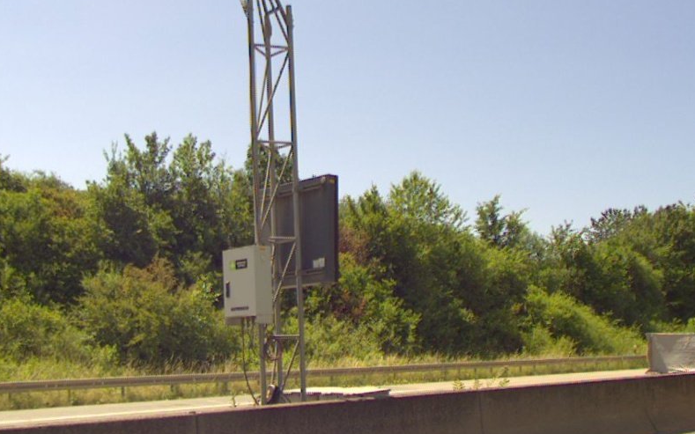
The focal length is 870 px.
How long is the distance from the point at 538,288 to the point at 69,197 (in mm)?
31015

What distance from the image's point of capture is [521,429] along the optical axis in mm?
10184

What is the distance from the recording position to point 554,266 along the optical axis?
66547mm

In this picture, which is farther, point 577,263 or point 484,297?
point 577,263

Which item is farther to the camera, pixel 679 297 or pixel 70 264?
pixel 679 297

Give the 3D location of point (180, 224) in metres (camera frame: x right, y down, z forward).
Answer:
(-8.06, 0.28, 41.62)

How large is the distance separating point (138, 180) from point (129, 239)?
193 inches

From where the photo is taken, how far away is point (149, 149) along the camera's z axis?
42671 mm

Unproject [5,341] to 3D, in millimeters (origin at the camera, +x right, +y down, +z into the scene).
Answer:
(-12071, 4161, 29466)

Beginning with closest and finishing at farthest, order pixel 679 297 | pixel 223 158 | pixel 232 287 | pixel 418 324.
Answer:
pixel 232 287 < pixel 223 158 < pixel 418 324 < pixel 679 297

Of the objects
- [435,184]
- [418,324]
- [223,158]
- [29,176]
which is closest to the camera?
[29,176]

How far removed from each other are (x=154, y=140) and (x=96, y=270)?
9125mm

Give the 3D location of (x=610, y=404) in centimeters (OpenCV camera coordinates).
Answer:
(341, 238, 1187)

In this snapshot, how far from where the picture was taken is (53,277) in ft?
113

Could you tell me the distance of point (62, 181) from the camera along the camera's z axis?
40444 millimetres

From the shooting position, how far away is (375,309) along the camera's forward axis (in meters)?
44.5

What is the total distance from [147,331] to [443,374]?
14002mm

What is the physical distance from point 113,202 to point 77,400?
1408cm

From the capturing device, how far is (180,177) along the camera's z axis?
1742 inches

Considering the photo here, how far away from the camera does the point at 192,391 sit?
93.3 feet

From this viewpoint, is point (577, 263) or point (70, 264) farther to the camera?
point (577, 263)

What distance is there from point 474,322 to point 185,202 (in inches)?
700

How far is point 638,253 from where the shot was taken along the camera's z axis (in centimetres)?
7186
